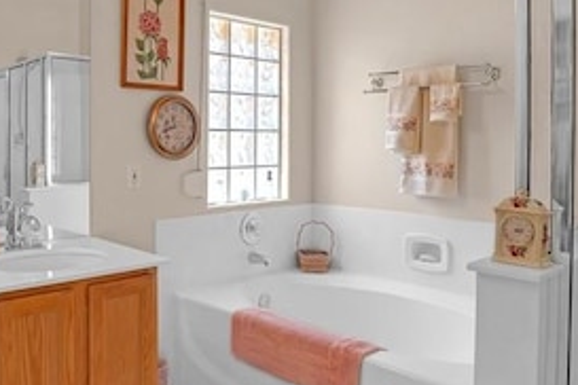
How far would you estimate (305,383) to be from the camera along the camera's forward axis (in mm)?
2288

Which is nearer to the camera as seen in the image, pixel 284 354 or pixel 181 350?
pixel 284 354

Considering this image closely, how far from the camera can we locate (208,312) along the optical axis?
271 cm

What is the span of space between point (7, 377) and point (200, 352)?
1155 millimetres

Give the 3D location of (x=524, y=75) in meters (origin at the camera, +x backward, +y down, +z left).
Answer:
(-1.86, -0.36, -0.69)

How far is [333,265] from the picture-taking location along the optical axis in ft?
11.7

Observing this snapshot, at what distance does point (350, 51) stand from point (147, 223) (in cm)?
158

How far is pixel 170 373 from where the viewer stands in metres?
2.88

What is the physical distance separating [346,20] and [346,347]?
6.61 feet

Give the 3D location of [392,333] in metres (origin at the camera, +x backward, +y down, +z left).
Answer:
(-3.12, 0.71, -0.49)

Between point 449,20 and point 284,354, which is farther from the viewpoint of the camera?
point 449,20

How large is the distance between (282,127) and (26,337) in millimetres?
2136

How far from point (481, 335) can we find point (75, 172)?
1734 mm

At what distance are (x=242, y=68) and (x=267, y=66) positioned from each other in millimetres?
204

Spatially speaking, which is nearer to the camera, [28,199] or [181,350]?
[28,199]

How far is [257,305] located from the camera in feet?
9.90

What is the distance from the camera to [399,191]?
10.7ft

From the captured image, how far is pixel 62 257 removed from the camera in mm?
2222

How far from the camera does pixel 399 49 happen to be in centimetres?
321

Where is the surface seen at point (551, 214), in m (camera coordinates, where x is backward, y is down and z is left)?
(-1.72, 0.05, -0.69)

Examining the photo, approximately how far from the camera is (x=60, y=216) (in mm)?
2429
